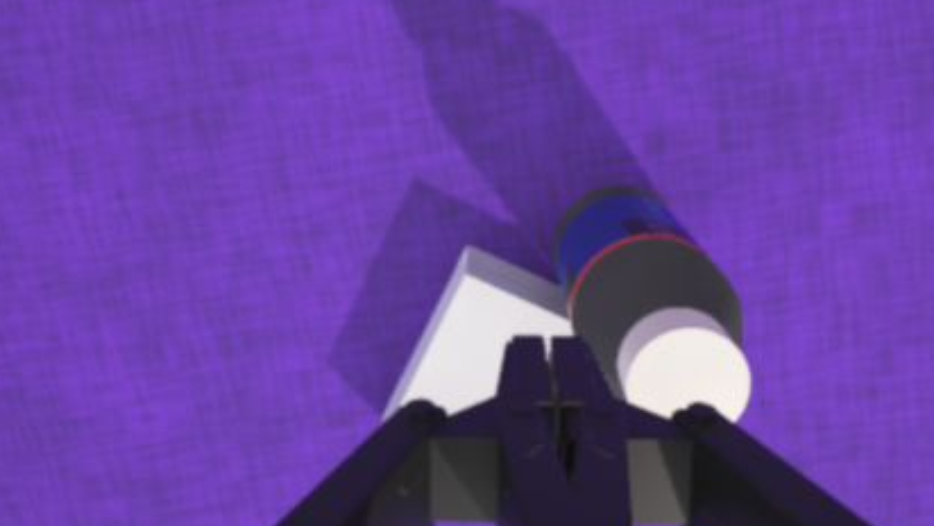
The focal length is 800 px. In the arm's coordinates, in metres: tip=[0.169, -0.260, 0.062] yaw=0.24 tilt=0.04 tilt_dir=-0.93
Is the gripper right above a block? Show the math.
Block: pixel (479, 332)
Spot straight below the gripper: (517, 190)
Offset right in the picture ≈ -0.014 m
Offset up in the picture ≈ -0.042 m
Picture right, in the arm's axes = (cos(yaw), sin(yaw)) = (cos(0.24), sin(0.24)) = (0.971, 0.238)
Picture up, in the arm's axes = (-sin(yaw), cos(yaw)) = (-0.238, 0.971)
Move = offset right × picture right + offset up × picture up = -0.014 × (0.971, 0.238) + (-0.042) × (-0.238, 0.971) = (-0.004, -0.044) m
Goal = tip + move = (0.169, -0.260) + (-0.004, -0.044) = (0.165, -0.304) m
Length of the move = √((-0.004)² + (-0.044)²) = 0.044 m
Lined up (within 0.02 m)? 0.044 ≥ 0.02, so no
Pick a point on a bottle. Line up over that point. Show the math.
Bottle: pixel (651, 302)
Spot straight below the gripper: (517, 190)
Offset right in the picture ≈ 0.031 m
Offset up in the picture ≈ -0.008 m
Picture right, in the arm's axes = (cos(yaw), sin(yaw)) = (cos(0.24), sin(0.24)) = (0.971, 0.238)
Picture up, in the arm's axes = (-sin(yaw), cos(yaw)) = (-0.238, 0.971)
Move = offset right × picture right + offset up × picture up = 0.031 × (0.971, 0.238) + (-0.008) × (-0.238, 0.971) = (0.032, 0.000) m
Goal = tip + move = (0.169, -0.260) + (0.032, 0.000) = (0.201, -0.260) m
Length of the move = √(0.032² + 0.000²) = 0.032 m
Lined up before moving (within 0.02 m)? 0.032 ≥ 0.02, so no
